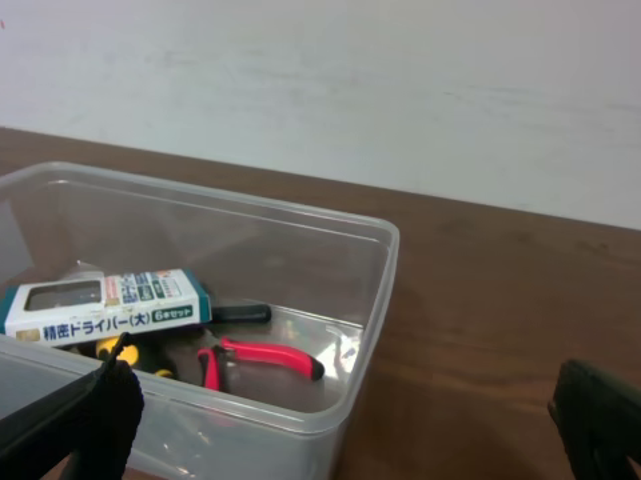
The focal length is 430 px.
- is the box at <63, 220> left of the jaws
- yes
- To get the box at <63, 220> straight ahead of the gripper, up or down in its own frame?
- down
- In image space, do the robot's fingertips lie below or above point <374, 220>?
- below
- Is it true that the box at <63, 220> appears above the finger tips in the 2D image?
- yes
